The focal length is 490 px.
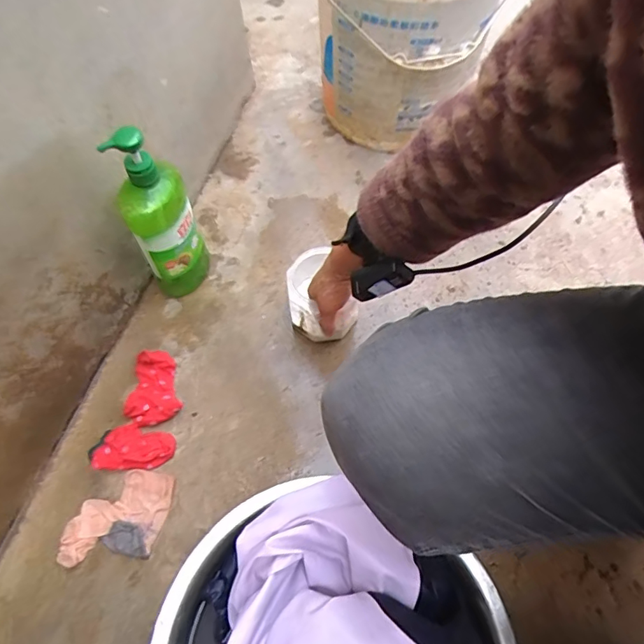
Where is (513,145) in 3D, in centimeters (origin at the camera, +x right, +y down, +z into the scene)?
(12.0, -11.0, 30.3)

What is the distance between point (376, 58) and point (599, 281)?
0.478 m

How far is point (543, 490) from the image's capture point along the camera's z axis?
0.939 feet

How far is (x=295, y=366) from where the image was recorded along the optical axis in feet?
2.280

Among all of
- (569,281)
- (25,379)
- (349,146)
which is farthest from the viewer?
(349,146)

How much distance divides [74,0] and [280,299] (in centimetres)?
43.4

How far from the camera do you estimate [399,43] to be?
687 millimetres

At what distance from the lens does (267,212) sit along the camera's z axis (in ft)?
2.698

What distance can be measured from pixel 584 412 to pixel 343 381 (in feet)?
0.474

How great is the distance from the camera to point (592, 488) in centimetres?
29.3

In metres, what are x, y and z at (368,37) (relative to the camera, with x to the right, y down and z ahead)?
(0.066, -0.401, 0.684)

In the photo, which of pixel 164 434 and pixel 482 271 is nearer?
pixel 164 434

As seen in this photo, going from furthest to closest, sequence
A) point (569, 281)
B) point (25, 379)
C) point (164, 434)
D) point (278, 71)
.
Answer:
1. point (278, 71)
2. point (569, 281)
3. point (164, 434)
4. point (25, 379)

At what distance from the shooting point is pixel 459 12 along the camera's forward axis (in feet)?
2.189

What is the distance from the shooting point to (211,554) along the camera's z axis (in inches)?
19.61

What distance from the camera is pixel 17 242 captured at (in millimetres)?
512

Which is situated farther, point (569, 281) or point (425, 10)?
point (569, 281)

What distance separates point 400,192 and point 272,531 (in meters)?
0.337

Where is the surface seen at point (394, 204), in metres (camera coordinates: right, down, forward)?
(0.066, -0.108, 0.444)

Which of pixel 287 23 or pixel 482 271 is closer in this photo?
pixel 482 271

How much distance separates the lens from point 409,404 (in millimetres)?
279

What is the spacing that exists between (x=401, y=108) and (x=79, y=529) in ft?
2.483

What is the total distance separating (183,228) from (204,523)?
1.246 ft
